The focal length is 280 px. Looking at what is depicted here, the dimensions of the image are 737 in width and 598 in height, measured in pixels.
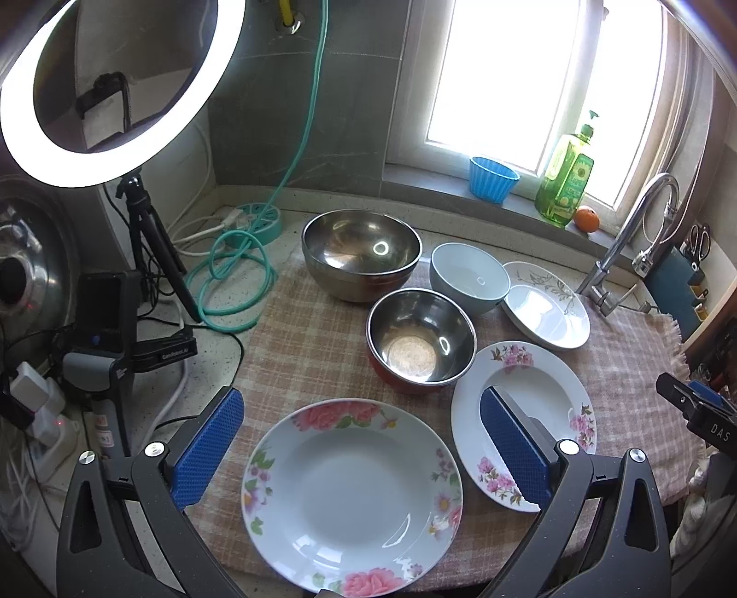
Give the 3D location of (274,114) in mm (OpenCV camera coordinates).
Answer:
(-162, -348, 410)

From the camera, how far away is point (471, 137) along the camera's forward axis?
534mm

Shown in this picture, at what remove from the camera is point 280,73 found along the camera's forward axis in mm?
350

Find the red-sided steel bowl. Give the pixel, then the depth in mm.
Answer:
(422, 343), 304 mm

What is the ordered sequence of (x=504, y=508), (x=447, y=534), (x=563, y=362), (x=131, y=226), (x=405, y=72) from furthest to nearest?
(x=405, y=72) → (x=563, y=362) → (x=131, y=226) → (x=504, y=508) → (x=447, y=534)

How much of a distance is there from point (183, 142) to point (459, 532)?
0.67m

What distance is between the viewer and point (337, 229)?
36.2cm

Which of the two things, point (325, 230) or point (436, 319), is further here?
point (325, 230)

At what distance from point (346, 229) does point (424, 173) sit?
30.6 cm

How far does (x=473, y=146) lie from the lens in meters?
0.55

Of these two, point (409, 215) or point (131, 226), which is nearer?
point (131, 226)

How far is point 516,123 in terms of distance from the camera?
480mm

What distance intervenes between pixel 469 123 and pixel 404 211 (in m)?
0.28

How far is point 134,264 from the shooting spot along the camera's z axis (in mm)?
324

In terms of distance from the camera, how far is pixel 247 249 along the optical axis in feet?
1.41

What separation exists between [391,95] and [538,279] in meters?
0.40

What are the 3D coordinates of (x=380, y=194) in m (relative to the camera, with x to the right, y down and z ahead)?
(0.033, -0.217, 0.522)

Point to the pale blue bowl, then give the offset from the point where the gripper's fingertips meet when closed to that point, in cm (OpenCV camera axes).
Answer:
(470, 278), offset (14.7, -7.2, 23.8)

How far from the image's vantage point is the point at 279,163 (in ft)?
1.60

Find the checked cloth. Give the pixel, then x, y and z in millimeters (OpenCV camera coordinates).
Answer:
(304, 350), at (-65, 49, 303)

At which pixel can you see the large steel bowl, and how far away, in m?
(362,253), 0.365 m

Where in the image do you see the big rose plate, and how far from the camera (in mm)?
[353, 499], 206 mm
